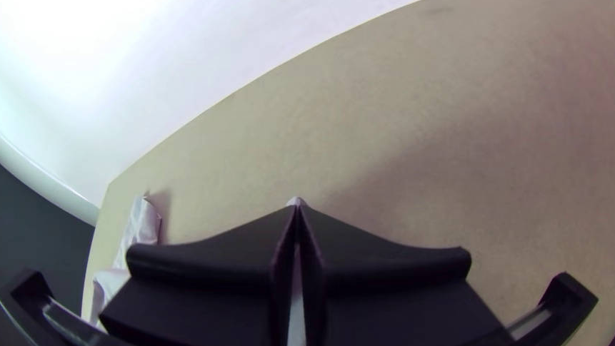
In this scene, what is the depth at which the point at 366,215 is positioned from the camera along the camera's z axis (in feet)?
0.498

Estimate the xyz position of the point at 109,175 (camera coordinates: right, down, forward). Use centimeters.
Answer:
(-59.1, 2.4, 56.2)

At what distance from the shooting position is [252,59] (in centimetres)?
30.8

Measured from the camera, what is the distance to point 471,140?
0.432 ft

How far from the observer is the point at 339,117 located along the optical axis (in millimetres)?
203

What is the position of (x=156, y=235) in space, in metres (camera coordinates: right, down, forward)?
(-0.196, 0.088, 0.271)

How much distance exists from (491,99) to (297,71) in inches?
8.40

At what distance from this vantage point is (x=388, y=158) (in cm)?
16.1

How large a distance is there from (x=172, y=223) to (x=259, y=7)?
292 mm

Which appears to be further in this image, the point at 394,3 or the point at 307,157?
the point at 394,3

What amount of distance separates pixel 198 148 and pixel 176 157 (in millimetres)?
62

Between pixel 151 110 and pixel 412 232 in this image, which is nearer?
pixel 412 232

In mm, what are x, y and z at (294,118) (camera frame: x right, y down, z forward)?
(-12, -53, 234)

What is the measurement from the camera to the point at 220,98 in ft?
1.170

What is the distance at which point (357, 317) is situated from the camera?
0.039 metres

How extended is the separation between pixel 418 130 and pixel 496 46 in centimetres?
11.4

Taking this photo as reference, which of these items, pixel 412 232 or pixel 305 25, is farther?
pixel 305 25

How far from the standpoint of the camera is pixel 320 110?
0.219 m

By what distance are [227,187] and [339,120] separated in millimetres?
129

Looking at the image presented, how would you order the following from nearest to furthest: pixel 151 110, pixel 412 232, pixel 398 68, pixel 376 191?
pixel 412 232, pixel 376 191, pixel 398 68, pixel 151 110

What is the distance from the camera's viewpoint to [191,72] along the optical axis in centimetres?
32.0

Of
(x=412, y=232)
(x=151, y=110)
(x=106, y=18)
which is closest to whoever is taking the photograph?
(x=412, y=232)

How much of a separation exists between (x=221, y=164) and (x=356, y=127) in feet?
0.518
